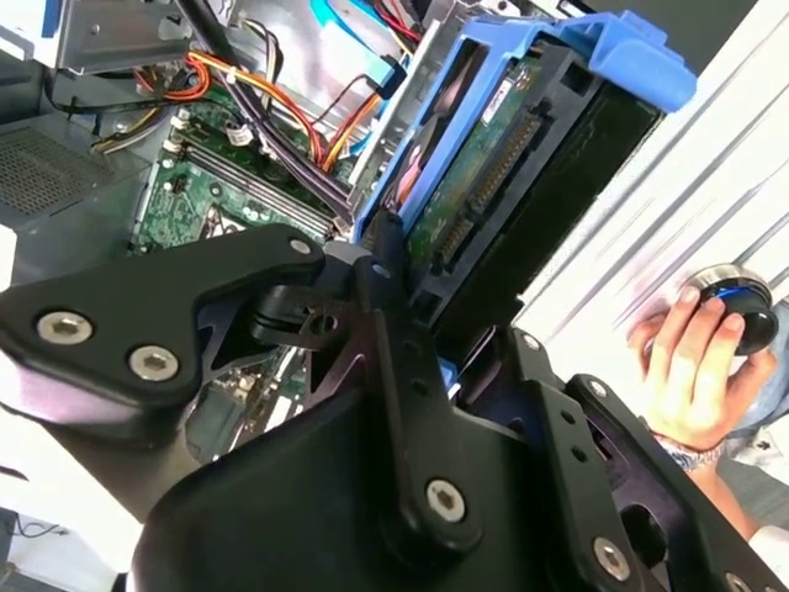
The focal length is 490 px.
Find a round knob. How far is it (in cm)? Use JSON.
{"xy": [736, 302], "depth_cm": 38.7}
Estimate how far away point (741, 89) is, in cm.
34.8
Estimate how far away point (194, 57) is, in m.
0.285
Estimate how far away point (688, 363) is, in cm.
39.4
